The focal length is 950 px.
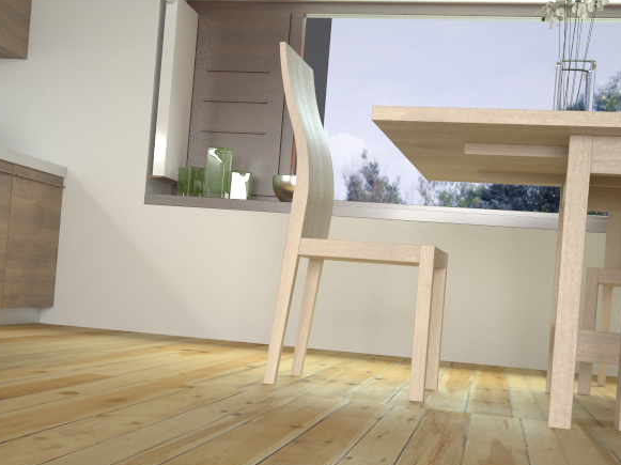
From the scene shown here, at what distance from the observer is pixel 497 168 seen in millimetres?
3059

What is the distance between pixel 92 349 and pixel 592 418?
1.82 m

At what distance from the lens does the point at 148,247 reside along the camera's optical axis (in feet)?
15.4

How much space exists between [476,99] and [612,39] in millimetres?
718

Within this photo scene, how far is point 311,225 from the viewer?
289cm

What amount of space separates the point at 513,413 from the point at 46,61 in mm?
3290

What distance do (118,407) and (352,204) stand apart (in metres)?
3.00

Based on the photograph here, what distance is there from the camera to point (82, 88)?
15.8ft

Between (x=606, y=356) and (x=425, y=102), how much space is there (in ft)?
7.93

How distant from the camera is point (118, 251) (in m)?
4.72

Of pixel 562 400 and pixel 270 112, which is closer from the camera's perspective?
pixel 562 400

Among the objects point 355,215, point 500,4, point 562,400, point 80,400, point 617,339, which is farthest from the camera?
point 500,4

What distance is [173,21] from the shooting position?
4.78 meters

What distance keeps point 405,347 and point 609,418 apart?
1857 millimetres

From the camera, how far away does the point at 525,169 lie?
3.04m

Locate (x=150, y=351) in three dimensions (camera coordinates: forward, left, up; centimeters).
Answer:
(360, 61, -45)

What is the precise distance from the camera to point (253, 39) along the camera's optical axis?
5.05 m

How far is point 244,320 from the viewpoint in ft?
15.0

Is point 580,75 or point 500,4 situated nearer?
point 580,75

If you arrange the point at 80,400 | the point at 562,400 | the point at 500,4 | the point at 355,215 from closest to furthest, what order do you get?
the point at 80,400 → the point at 562,400 → the point at 355,215 → the point at 500,4

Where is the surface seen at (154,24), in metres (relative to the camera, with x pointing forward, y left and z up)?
(4.77, 0.78, 1.04)

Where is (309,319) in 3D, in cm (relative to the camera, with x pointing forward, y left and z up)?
(309, 0, -28)

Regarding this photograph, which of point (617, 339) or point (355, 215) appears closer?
point (617, 339)
